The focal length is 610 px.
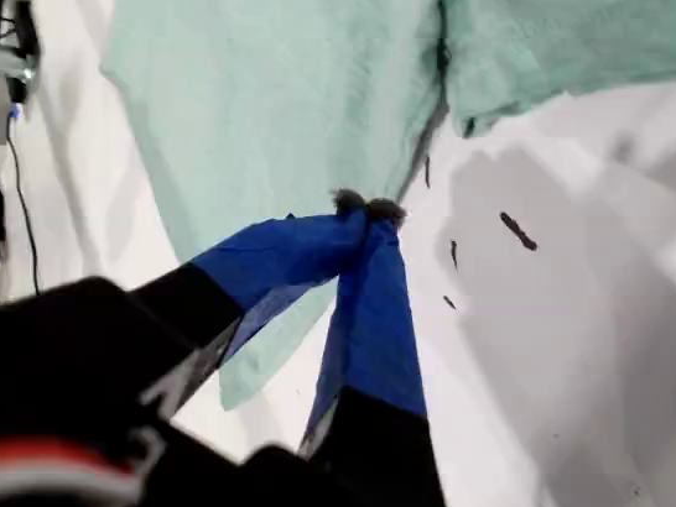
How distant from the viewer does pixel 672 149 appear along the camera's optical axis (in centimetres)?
15.8

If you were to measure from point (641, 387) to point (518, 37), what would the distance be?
0.109 meters

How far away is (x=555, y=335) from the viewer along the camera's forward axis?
0.613ft

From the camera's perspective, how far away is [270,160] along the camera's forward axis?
0.283 m

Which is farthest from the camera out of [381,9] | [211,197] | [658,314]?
[211,197]

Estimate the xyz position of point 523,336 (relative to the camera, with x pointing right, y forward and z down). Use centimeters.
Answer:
(6.0, 19.5, 2.7)

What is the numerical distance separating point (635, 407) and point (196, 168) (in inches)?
9.66

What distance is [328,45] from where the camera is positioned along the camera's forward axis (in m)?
0.247

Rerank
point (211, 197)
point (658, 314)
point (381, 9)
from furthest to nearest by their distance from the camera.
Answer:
point (211, 197) > point (381, 9) > point (658, 314)

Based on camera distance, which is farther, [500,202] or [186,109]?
[186,109]

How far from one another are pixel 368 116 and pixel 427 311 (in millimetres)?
79

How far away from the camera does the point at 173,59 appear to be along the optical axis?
0.341m

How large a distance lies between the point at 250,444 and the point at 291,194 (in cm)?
13.3

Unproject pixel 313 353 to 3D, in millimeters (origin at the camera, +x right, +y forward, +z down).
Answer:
(-11, 271, 45)

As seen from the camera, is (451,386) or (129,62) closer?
(451,386)

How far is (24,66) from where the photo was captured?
0.632 metres

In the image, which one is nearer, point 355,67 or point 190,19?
point 355,67

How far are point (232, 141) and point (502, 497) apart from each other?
20.2cm

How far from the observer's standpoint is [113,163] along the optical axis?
1.393 feet

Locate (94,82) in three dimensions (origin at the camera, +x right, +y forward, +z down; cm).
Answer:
(-17.5, 44.4, -12.4)

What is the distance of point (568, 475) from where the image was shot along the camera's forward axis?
0.187 m

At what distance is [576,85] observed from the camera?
0.175 m

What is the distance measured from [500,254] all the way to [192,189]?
0.195 meters
